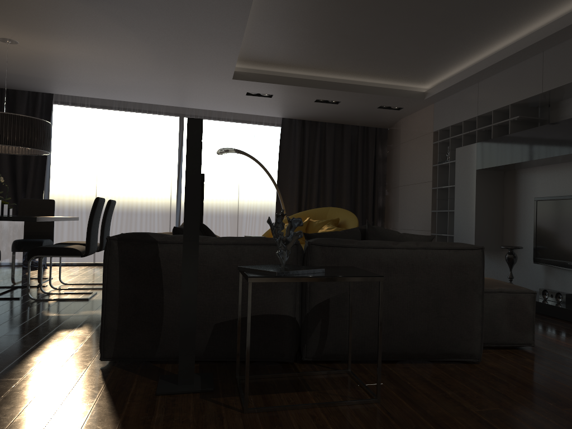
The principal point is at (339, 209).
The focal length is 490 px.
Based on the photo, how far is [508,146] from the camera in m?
5.24

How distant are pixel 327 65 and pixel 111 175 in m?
4.01

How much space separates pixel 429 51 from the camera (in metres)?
5.37

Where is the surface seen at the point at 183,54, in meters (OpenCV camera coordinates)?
(-1.64, -1.63, 5.15)

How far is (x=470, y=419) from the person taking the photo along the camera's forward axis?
2.03 meters

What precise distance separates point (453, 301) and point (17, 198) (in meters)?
6.85

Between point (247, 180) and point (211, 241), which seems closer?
point (211, 241)

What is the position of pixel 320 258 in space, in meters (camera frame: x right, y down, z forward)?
(-0.11, 0.27, 2.73)

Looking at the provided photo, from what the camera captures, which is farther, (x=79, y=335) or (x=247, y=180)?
(x=247, y=180)

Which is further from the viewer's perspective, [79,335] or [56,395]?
[79,335]

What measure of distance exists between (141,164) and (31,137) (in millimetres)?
3109

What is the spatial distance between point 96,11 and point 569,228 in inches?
183

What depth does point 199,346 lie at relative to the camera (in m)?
2.63

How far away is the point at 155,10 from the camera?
4077 mm

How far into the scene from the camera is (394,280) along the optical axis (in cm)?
275

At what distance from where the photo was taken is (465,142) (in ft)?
20.2

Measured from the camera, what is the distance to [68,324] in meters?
3.55

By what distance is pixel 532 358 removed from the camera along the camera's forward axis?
2995 mm

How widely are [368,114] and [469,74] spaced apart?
2.40 metres

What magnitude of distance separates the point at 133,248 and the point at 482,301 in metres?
1.97

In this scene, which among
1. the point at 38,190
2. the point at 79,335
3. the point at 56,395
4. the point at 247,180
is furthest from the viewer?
the point at 247,180

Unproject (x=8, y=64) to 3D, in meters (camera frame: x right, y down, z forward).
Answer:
(-3.84, -1.68, 5.68)

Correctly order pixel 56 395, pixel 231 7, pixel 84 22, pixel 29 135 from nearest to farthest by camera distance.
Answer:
pixel 56 395 → pixel 231 7 → pixel 84 22 → pixel 29 135
